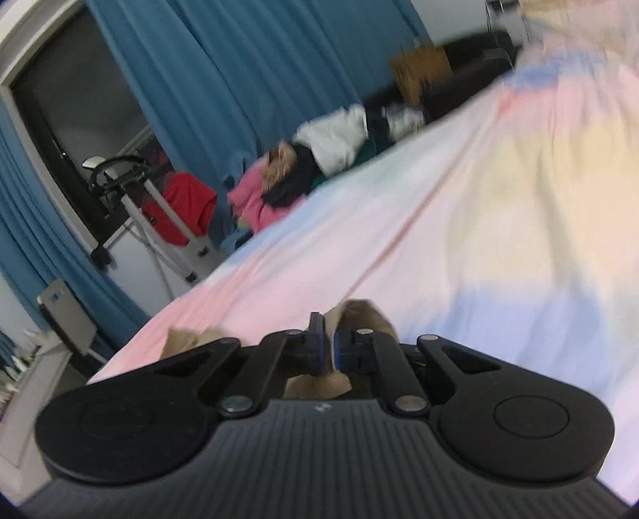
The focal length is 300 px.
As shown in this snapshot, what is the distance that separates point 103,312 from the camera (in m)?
1.335

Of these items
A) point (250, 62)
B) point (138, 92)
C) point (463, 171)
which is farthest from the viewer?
point (250, 62)

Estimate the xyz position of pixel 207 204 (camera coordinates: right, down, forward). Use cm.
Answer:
(-47.2, -17.4, 112.6)

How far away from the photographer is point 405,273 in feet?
0.885

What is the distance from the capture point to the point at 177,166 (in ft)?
4.162

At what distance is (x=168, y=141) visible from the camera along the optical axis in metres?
1.217

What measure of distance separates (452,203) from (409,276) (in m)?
0.111

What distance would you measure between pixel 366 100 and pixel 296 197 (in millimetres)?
770

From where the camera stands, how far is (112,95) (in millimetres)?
1217

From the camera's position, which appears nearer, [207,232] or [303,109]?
[207,232]

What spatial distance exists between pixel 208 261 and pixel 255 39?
1.130 m

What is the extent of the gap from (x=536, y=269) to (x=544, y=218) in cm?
6.1

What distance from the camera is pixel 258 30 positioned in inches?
47.23

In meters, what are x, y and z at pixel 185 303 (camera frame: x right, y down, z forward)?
(-0.232, 0.093, 0.451)

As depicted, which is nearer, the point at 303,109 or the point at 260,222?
the point at 260,222

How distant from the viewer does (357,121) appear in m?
0.969

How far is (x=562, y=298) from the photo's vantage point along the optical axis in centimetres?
16.1

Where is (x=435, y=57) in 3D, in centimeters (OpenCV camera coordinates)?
(56.4, -96.8, 121.0)

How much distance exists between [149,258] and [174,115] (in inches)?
31.00

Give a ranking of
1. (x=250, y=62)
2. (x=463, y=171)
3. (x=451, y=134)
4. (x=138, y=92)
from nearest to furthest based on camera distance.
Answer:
(x=463, y=171) < (x=451, y=134) < (x=138, y=92) < (x=250, y=62)

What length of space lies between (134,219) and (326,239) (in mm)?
857

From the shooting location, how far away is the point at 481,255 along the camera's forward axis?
0.235 meters

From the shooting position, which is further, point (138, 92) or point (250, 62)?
point (250, 62)
